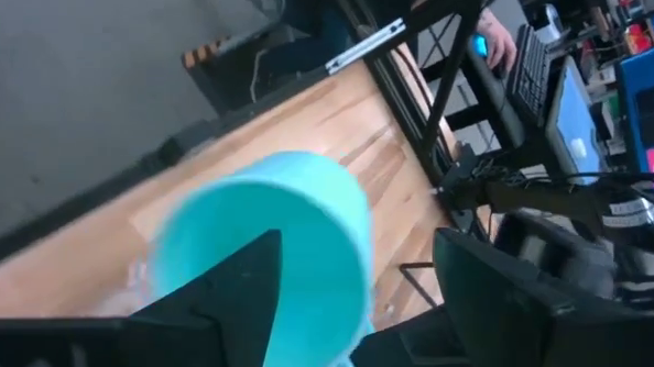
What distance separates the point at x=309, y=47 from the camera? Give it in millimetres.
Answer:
It's roughly 1247 millimeters from the lens.
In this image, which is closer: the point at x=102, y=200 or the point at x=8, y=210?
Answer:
The point at x=102, y=200, by the look of it.
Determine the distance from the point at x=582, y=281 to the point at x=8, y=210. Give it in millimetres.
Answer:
It comes to 1240 millimeters.
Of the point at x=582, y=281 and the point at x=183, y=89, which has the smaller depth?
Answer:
the point at x=582, y=281
